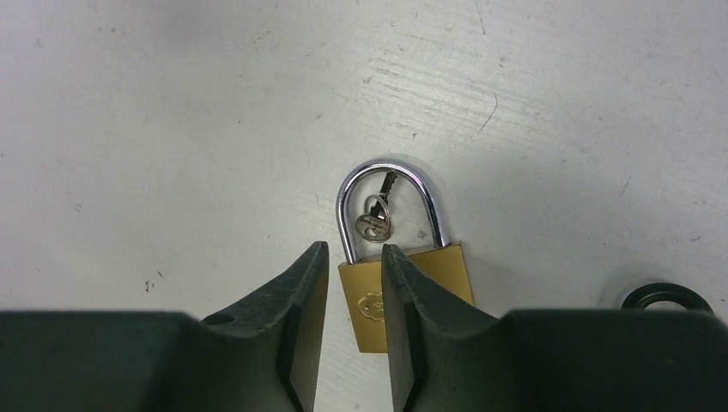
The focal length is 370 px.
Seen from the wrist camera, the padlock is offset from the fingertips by 0.042 m right.
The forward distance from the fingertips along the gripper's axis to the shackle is 0.056 m.
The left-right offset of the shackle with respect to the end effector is 0.027 m right.
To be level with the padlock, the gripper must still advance 0.014 m.
